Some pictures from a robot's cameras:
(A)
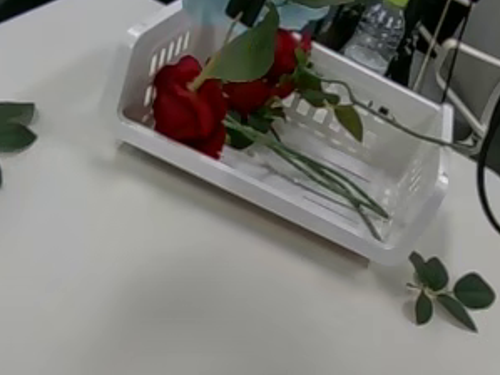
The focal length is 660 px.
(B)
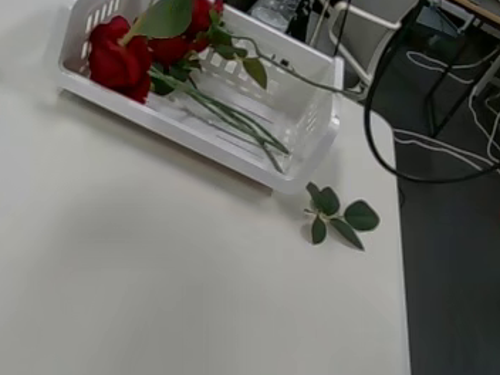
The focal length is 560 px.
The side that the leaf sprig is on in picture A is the right.
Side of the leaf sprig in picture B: right.
